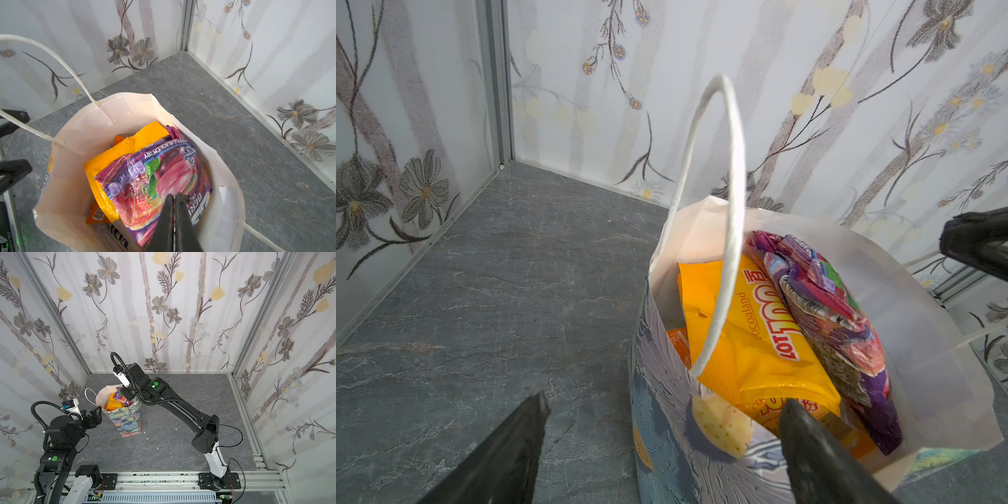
Out of the purple snack packet seen at column 836, row 332 and point column 823, row 117, the one further from the camera is point column 823, row 117.
The direct distance between point column 888, row 159 and the orange-yellow packet seen at column 742, row 349 works out to 651 millimetres.
Straight-line distance, the purple snack packet seen at column 836, row 332 to point column 564, row 302: 343 millimetres.
Relative to the camera, point column 888, row 159 sits at a depth of 612 millimetres.
Of the orange-yellow packet seen at column 742, row 349 and point column 564, row 302, the one in front from the camera's view is the orange-yellow packet seen at column 742, row 349.
In this image, the depth of point column 728, row 349 is roughly 176 millimetres.
Between point column 716, row 453 and point column 882, row 483, the one lying at greater depth is point column 882, row 483.
The segment joining point column 716, row 453 and point column 728, row 349 has a length of 63 millimetres.
